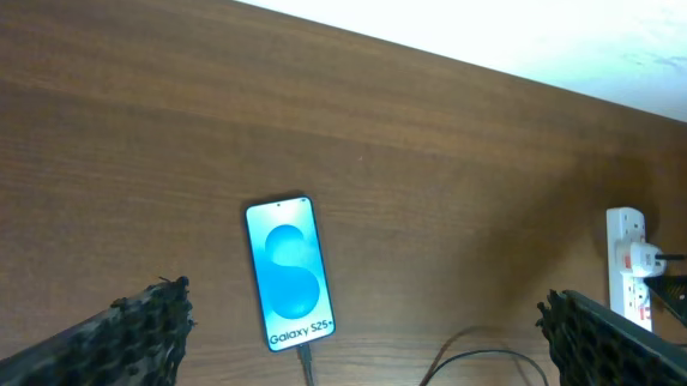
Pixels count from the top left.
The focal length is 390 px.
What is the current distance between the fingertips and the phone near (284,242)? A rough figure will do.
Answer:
~0.35 meters
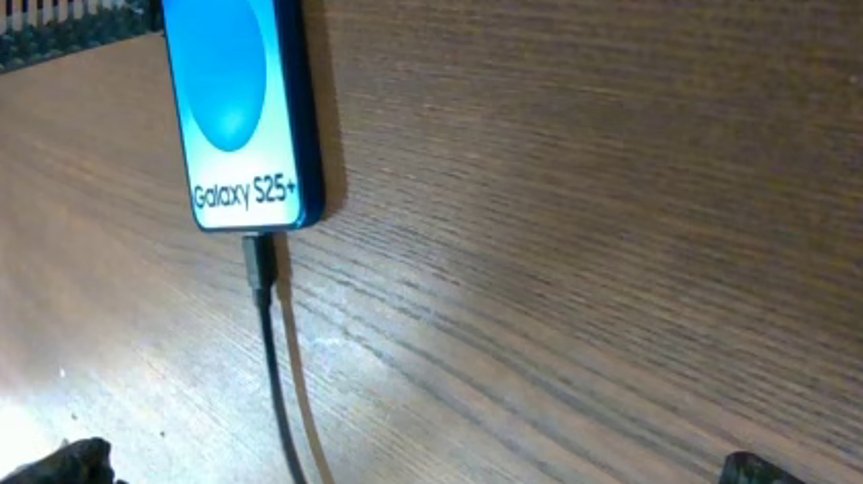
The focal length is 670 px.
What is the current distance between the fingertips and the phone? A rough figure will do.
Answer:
~0.16 meters
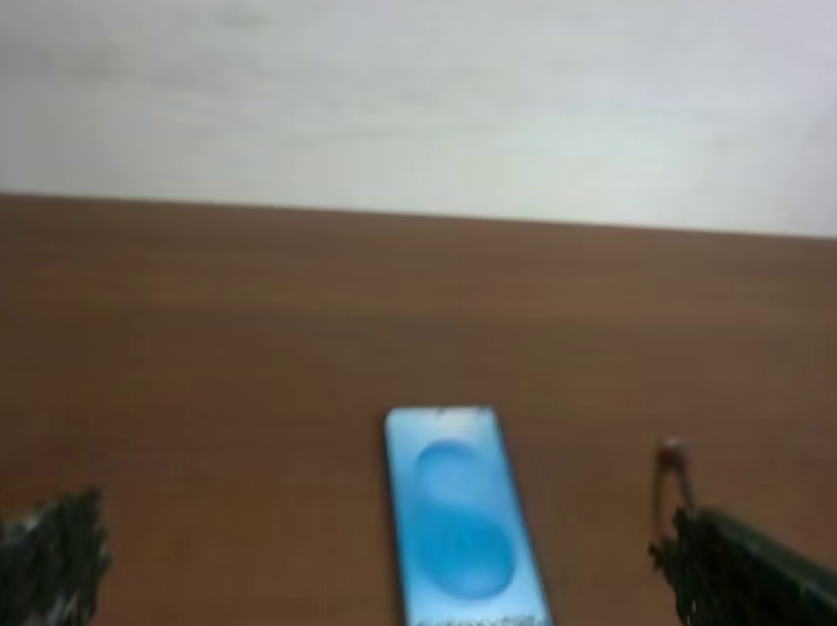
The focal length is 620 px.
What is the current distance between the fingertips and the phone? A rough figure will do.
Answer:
~0.27 meters
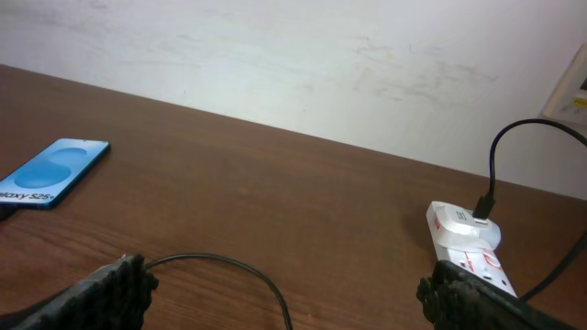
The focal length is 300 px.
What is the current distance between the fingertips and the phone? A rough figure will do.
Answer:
~0.40 meters
